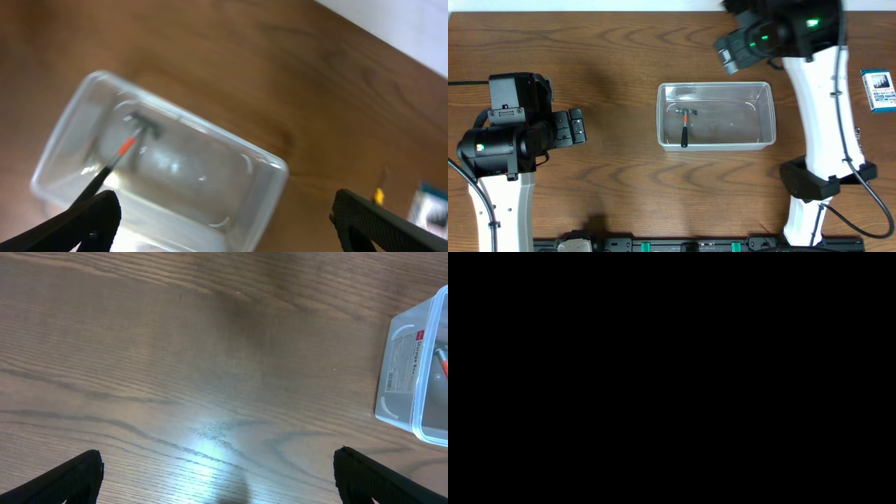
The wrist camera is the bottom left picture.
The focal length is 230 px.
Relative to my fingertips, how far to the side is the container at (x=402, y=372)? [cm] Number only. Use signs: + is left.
-22.5
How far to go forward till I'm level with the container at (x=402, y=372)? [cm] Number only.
19.0
